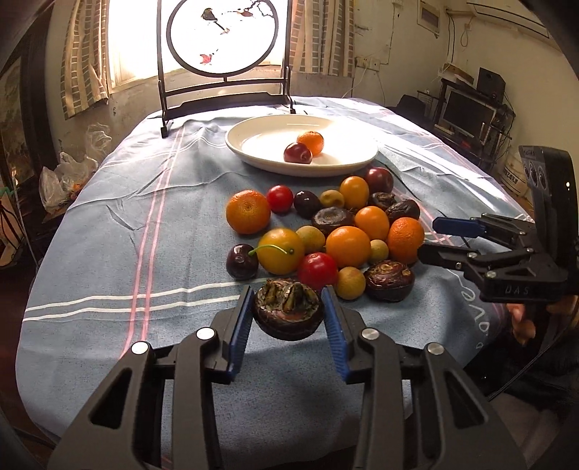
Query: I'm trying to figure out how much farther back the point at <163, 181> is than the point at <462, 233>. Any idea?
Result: 10.6 centimetres farther.
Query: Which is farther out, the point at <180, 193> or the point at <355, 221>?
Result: The point at <180, 193> is the farther one.
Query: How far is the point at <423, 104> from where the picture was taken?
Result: Around 106.4 centimetres.
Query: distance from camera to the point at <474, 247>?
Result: 20.1 centimetres or so.
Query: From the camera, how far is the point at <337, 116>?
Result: Roughly 58.4 centimetres.
